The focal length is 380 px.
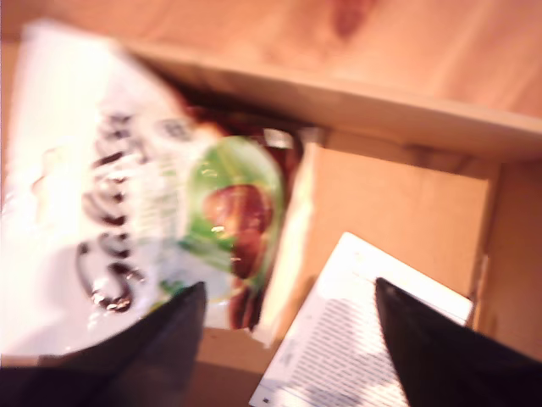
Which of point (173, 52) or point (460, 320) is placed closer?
point (173, 52)

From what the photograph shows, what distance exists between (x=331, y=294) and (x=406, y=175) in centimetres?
7.8

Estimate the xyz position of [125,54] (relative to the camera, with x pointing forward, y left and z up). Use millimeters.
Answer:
(150, 59, 60)

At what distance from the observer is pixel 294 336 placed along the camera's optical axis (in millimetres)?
214

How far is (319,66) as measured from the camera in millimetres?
213

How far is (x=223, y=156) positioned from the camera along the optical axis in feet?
0.533

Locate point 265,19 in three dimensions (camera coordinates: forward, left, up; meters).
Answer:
(0.213, 0.006, 0.105)

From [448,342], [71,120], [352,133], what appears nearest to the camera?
[448,342]

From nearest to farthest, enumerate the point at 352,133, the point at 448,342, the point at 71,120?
the point at 448,342, the point at 71,120, the point at 352,133

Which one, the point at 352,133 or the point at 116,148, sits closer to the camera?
the point at 116,148

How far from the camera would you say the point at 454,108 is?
0.144 meters

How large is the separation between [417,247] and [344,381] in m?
0.086

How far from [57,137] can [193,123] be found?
0.051 metres

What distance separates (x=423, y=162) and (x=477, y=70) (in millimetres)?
59

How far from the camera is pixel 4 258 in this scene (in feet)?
0.490

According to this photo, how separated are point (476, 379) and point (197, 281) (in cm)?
11.8

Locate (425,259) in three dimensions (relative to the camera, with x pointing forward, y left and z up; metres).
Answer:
(0.213, -0.082, -0.029)

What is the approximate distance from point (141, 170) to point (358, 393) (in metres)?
0.166

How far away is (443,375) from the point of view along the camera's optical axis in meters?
0.088

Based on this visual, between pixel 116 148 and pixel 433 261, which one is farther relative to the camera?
pixel 433 261

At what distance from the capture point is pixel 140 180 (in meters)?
0.151

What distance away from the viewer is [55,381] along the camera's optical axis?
0.060 meters

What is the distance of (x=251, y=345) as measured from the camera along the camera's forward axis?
215 mm
